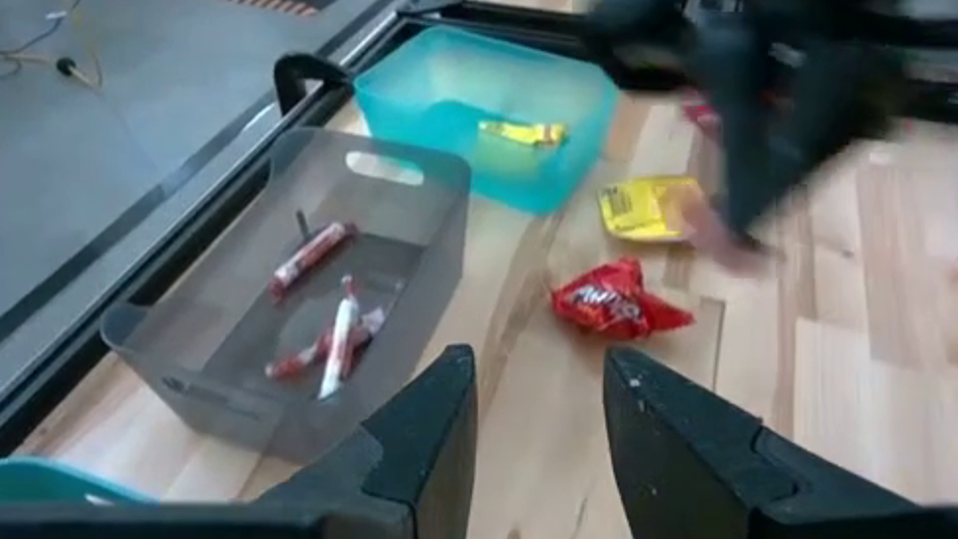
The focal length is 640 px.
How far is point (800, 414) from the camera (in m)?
0.357
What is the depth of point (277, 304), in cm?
41.8
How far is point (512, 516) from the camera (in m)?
0.319
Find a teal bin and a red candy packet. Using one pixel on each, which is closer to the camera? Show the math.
Teal bin: pixel (459, 79), depth ≈ 57.8 cm
Red candy packet: pixel (606, 302), depth ≈ 38.7 cm
Depths: 38.7 < 57.8
Closer: red candy packet
